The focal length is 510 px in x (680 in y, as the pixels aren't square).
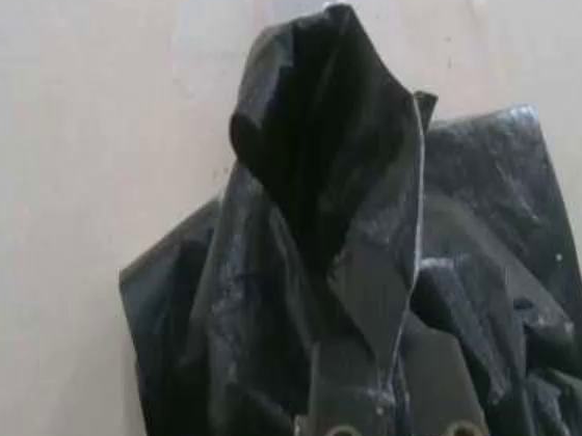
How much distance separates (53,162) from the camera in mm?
303

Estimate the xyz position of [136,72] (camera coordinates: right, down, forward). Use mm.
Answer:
(-91, -65, 318)

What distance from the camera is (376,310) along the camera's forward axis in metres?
0.129

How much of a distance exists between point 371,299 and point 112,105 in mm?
231

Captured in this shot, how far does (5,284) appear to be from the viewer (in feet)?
0.965

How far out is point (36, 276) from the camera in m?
0.299

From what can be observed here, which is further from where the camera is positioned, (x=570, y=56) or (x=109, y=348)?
(x=570, y=56)

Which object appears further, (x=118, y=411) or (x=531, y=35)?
(x=531, y=35)

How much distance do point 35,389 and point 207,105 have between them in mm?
161

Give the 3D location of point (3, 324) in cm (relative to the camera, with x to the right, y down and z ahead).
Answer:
(-16.0, 4.5, 29.3)

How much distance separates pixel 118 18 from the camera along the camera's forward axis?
0.316m

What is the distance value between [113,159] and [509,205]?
24.2cm

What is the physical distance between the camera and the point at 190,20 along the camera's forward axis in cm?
32.8

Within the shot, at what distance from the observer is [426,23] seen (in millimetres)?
372

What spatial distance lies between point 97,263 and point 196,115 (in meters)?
0.090

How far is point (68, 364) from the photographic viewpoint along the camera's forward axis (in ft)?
0.990

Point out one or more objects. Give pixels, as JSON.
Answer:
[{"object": "bag", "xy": [328, 215]}]
